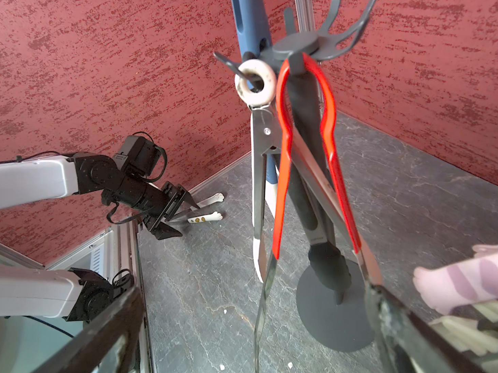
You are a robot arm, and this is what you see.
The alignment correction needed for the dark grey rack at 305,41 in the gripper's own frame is 1 in to the right and 4 in up.
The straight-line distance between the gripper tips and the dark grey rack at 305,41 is 5 in.
